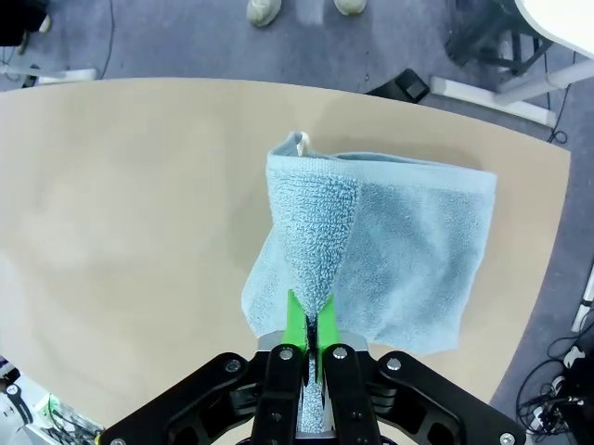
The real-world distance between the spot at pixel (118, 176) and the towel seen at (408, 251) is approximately 33.7 cm.
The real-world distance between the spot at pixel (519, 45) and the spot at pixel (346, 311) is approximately 131.1 cm.
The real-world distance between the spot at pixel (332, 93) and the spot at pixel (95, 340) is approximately 47.6 cm.
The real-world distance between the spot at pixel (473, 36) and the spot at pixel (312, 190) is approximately 105.3 cm.
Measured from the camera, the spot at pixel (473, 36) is 82.3 cm away.
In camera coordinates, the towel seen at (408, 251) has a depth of 29.4 cm.
